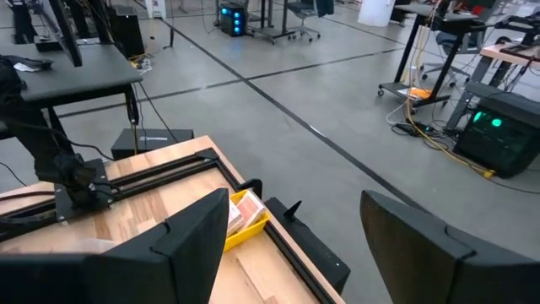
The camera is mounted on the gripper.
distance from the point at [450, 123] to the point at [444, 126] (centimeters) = 11
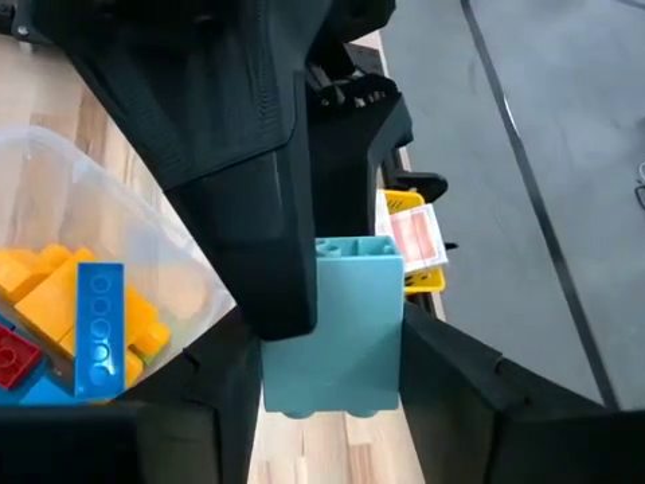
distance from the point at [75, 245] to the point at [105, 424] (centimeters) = 40
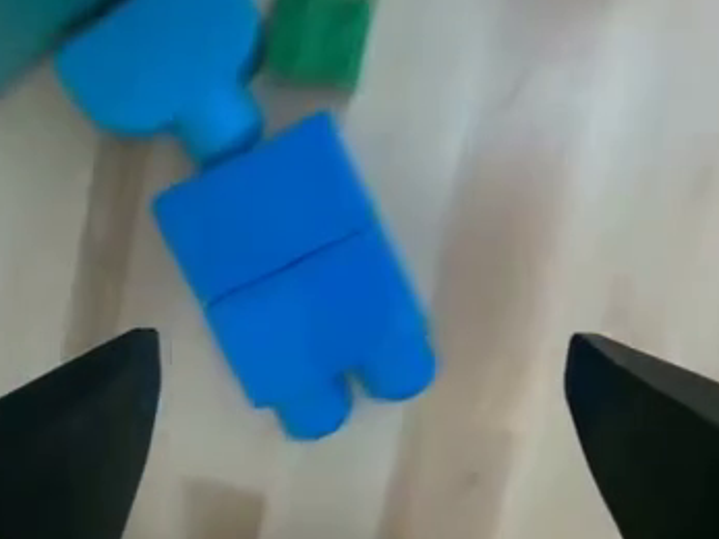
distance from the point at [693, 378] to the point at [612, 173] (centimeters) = 17
